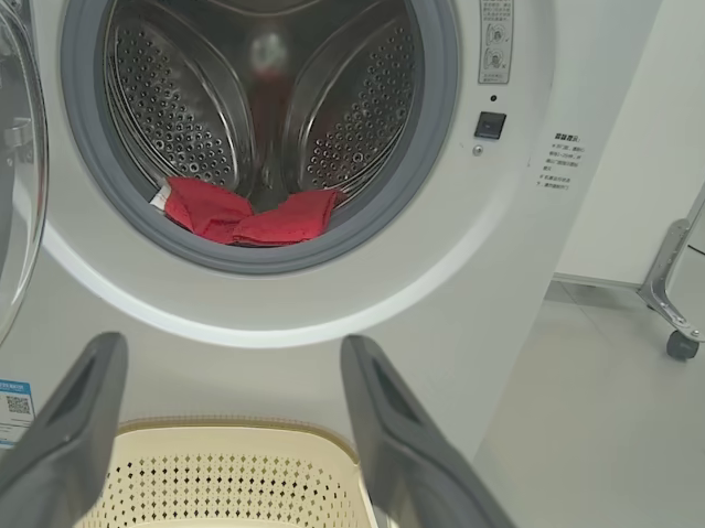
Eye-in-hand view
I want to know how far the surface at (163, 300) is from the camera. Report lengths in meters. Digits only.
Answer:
0.523
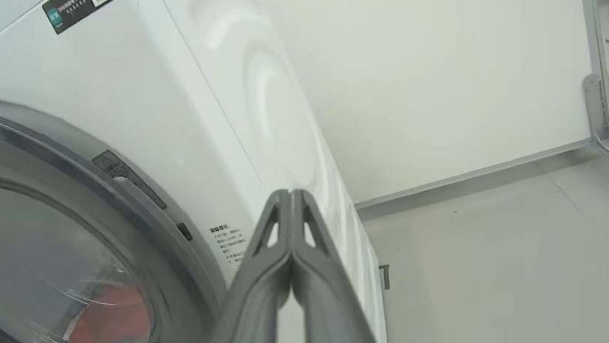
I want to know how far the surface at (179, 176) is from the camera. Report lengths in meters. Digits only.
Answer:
0.327
